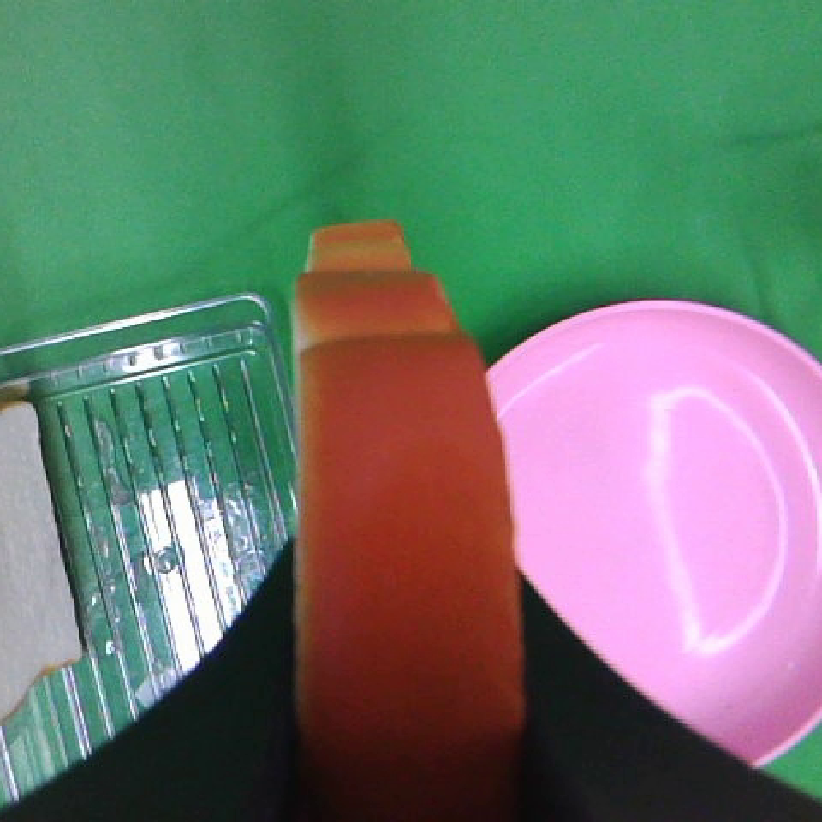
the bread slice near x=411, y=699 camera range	7 centimetres
